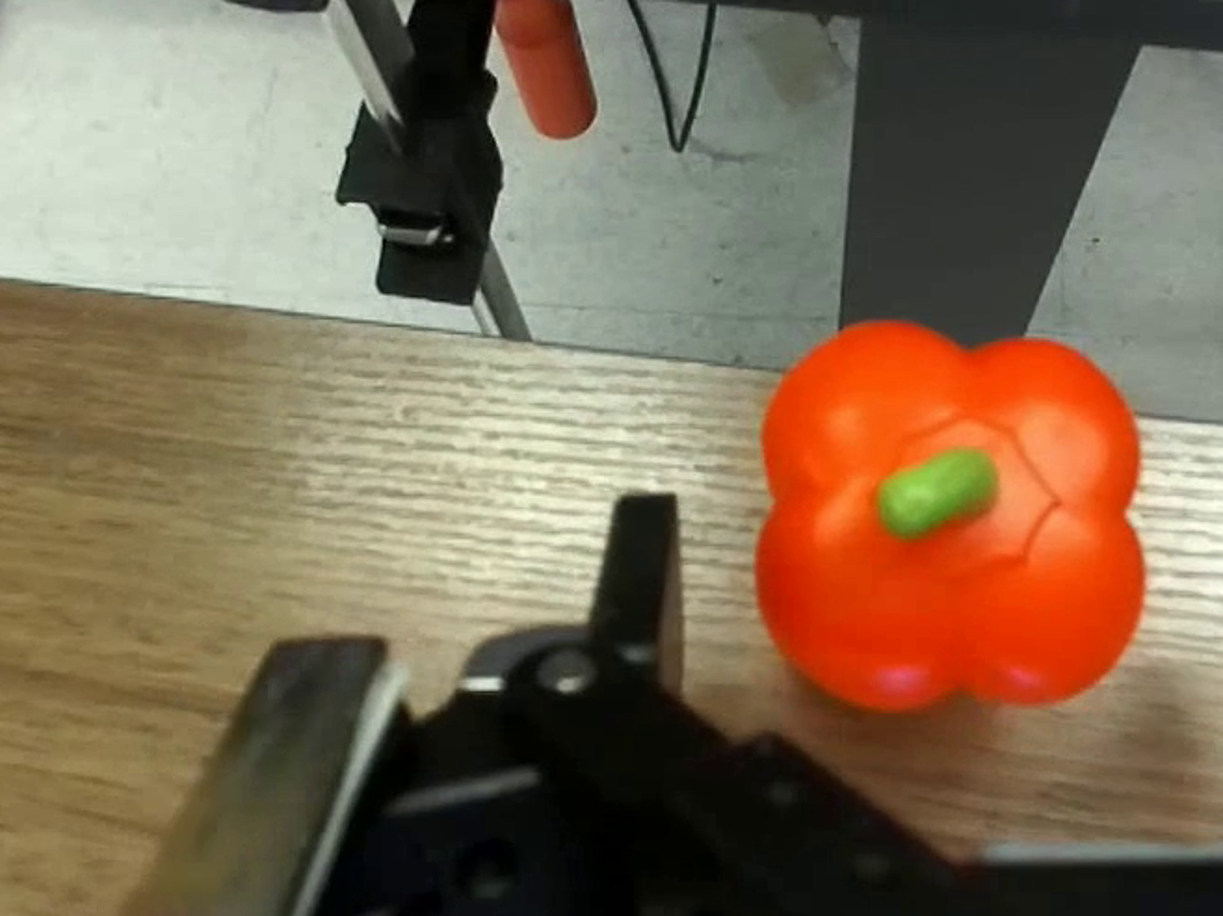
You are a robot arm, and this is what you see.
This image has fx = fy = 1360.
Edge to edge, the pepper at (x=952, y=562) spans 4.1 cm.
